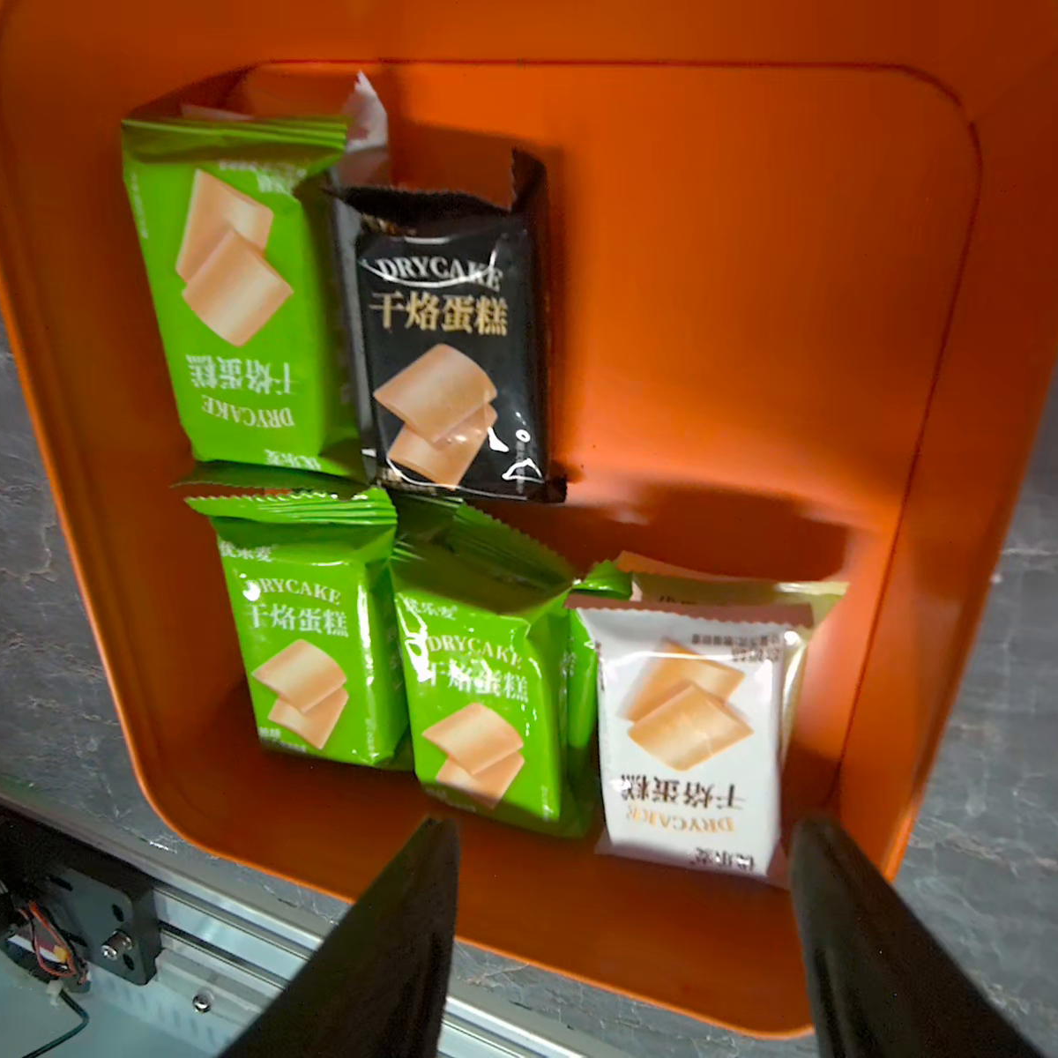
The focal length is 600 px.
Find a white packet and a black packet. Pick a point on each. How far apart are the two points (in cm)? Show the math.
White packet: at (690, 663), depth: about 13.8 cm
Black packet: at (437, 251), depth: about 13.2 cm
Offset in the image plane: about 10.3 cm
Depth offset = 13.8 - 13.2 = 0.6 cm
Distance = sqrt(offset in the image plane^2 + depth offset^2) = sqrt(10.3^2 + 0.6^2) = 10.3 cm
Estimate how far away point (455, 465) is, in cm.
15.0
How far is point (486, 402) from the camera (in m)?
0.144
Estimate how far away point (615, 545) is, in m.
0.166
